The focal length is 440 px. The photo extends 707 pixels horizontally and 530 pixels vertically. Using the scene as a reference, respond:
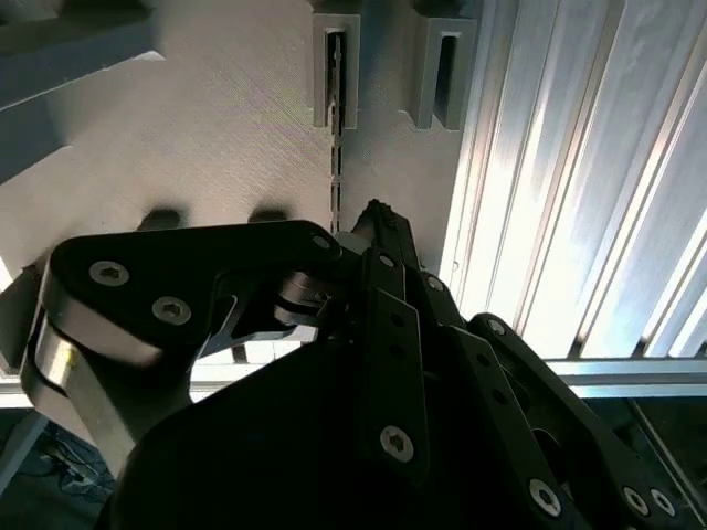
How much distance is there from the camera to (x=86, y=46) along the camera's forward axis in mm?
114

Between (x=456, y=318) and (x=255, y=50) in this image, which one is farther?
(x=255, y=50)

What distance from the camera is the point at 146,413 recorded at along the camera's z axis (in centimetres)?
7.1

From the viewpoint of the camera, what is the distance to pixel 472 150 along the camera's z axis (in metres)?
0.183

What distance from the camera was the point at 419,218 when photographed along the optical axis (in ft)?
0.643

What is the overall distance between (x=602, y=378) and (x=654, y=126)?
16.2 cm

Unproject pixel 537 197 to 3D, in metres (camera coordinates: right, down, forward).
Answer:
(0.083, -0.029, 0.196)

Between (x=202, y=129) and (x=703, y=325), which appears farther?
(x=703, y=325)

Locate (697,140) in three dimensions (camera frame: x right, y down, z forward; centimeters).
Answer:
(14.6, -5.1, 18.3)

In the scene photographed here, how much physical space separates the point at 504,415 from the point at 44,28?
0.147m

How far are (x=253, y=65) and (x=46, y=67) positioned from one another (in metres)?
0.075

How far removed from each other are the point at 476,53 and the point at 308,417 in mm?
144

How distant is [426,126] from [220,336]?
0.317 ft

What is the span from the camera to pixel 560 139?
18.1cm

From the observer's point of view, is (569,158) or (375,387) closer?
(375,387)

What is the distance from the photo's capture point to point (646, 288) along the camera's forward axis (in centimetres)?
22.8

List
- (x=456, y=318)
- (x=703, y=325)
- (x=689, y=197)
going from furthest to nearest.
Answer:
(x=703, y=325)
(x=689, y=197)
(x=456, y=318)

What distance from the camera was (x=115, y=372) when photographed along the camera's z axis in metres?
0.074

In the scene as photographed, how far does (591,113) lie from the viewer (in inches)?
6.89

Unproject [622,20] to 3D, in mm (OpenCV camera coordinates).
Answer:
(98, -87, 156)

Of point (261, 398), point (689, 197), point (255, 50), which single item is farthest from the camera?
point (689, 197)

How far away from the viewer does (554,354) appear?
10.08 inches

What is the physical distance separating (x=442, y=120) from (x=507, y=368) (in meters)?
0.087
